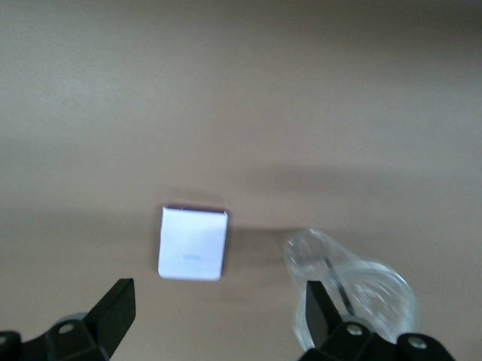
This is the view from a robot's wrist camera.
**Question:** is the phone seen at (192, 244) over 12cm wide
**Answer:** no

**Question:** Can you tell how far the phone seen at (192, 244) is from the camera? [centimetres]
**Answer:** Approximately 34.8cm.

